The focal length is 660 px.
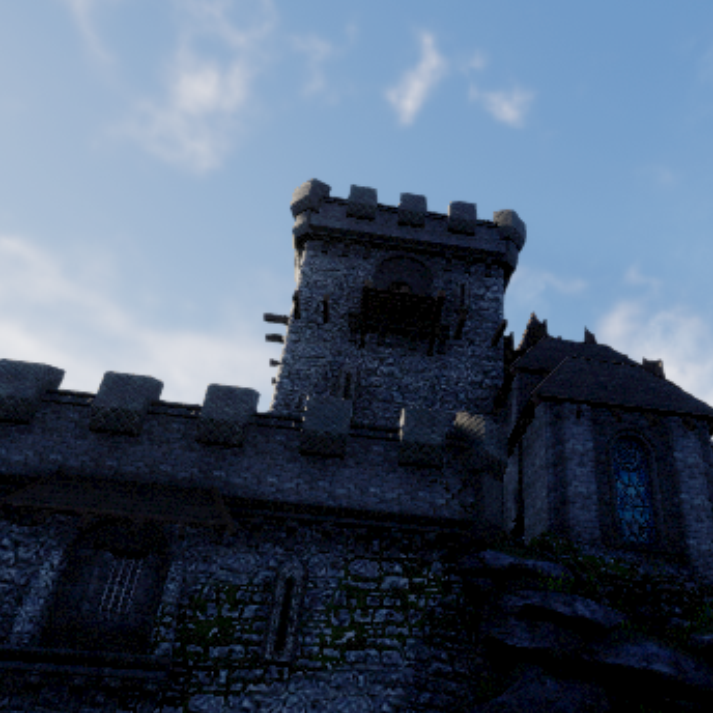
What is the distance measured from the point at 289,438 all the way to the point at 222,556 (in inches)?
152

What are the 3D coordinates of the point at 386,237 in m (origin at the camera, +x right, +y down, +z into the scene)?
(1.66, -5.77, 32.77)

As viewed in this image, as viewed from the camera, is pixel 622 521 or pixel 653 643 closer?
pixel 653 643

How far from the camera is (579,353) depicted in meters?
27.8

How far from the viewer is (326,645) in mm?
17828

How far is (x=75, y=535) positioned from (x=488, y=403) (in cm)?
1645

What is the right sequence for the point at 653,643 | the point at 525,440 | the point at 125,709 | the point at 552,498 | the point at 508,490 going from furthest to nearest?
the point at 508,490 → the point at 525,440 → the point at 552,498 → the point at 125,709 → the point at 653,643

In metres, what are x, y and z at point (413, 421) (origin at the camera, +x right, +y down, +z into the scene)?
(1.87, 2.07, 20.54)

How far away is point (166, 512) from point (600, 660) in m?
12.1

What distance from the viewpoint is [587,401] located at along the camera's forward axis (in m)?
21.5

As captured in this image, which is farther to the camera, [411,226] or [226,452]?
[411,226]

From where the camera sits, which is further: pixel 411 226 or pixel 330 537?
pixel 411 226

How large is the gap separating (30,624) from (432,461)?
11242mm

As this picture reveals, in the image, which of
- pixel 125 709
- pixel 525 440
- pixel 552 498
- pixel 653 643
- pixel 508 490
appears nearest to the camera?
pixel 653 643

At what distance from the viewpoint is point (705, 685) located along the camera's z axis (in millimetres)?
14717

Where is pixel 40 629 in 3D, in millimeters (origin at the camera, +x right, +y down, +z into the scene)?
(-7935, 7039, 18190)

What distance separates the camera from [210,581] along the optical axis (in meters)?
18.7

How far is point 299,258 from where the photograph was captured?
113 feet

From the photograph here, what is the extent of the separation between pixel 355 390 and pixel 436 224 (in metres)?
10.4

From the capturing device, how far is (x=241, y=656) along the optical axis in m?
17.7

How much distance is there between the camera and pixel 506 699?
54.0 ft

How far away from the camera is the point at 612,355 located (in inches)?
1103

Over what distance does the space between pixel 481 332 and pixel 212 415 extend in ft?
47.7
